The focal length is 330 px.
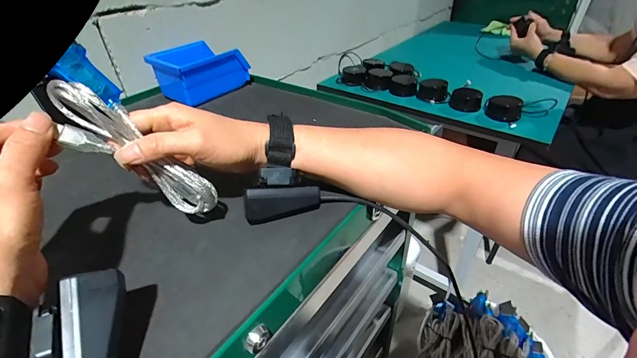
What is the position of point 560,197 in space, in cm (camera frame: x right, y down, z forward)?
(19.1, 1.5, 25.8)

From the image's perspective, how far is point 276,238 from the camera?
29.1 cm

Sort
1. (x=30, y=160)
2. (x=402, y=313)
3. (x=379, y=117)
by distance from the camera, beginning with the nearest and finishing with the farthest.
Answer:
(x=30, y=160)
(x=379, y=117)
(x=402, y=313)

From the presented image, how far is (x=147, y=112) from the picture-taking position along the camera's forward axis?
280 mm

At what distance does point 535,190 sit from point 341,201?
0.553 ft

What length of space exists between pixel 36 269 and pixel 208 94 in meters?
0.422

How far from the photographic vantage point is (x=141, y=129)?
0.281m

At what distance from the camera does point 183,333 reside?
8.90 inches

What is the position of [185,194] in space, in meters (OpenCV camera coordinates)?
(-0.116, 0.013, 0.286)

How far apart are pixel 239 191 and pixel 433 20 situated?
1514mm

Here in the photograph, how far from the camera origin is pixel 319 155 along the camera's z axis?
0.309 meters

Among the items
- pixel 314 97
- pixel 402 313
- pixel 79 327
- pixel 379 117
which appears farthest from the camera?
pixel 402 313

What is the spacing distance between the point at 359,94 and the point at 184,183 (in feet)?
2.306

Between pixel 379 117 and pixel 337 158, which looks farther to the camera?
pixel 379 117

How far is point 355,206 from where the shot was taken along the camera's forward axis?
333 millimetres

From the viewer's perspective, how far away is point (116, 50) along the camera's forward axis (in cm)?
54.4

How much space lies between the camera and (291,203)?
304 millimetres

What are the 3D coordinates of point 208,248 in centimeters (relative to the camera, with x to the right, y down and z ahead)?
(-9.7, 6.1, 28.6)

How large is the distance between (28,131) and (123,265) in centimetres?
12.6

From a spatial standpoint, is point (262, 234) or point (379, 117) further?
point (379, 117)

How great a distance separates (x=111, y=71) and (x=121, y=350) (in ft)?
1.672

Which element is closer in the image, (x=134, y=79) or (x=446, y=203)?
(x=446, y=203)

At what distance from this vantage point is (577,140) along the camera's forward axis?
38.36 inches
